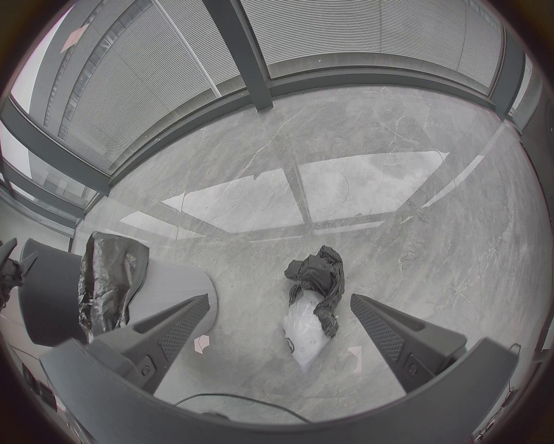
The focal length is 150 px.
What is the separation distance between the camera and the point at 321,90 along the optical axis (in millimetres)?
450

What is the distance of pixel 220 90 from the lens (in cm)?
51.6

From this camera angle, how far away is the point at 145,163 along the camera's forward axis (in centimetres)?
69.1

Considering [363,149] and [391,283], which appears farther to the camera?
[363,149]

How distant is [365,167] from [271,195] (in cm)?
23.7

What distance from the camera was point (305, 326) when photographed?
0.605ft

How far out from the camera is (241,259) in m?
0.327

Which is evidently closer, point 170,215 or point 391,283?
point 391,283

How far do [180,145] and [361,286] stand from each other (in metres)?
0.859

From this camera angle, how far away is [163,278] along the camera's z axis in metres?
0.197

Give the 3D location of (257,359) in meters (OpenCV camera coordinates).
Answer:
(-0.039, 0.287, 0.245)

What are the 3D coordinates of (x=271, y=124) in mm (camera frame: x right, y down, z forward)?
(-13, -325, 447)

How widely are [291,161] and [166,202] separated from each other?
1.536 ft

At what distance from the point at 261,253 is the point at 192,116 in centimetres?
73.8

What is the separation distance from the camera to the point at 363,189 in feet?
0.972

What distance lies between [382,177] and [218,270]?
17.27 inches

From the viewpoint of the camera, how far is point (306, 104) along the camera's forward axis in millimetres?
438

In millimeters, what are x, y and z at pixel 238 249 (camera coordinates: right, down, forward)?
(-87, 62, 336)

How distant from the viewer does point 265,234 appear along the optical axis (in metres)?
0.329

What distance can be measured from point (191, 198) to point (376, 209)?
0.512 m

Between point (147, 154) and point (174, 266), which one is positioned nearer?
point (174, 266)

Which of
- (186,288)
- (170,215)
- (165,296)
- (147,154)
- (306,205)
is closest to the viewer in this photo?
(165,296)

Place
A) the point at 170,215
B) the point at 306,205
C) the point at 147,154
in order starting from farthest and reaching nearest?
the point at 147,154 → the point at 170,215 → the point at 306,205
